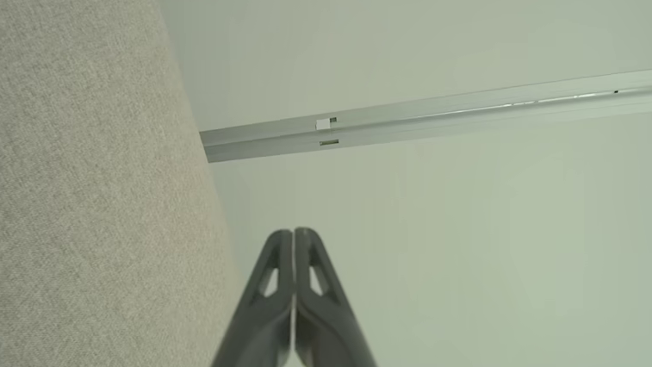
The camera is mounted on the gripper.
Is the surface at (x=50, y=303) or the surface at (x=442, y=285) the nearer one?
Answer: The surface at (x=50, y=303).
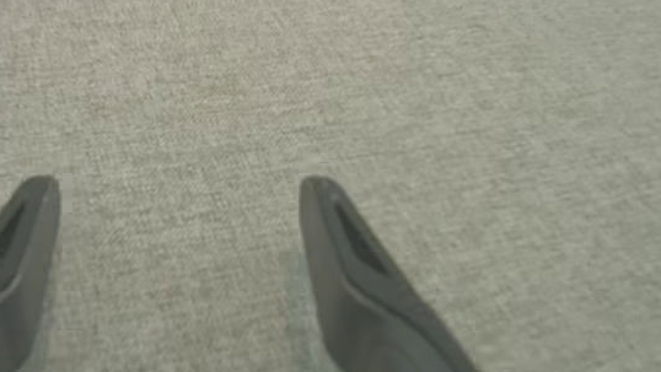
Is the surface at (x=413, y=227) or the surface at (x=371, y=54) the nearer one?
Answer: The surface at (x=413, y=227).
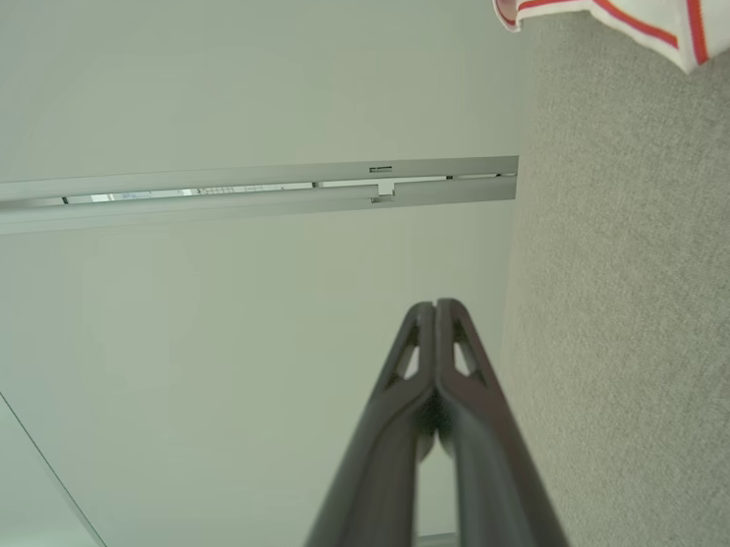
Is the surface at (x=95, y=492) or the surface at (x=28, y=330) the nearer one?
Answer: The surface at (x=28, y=330).
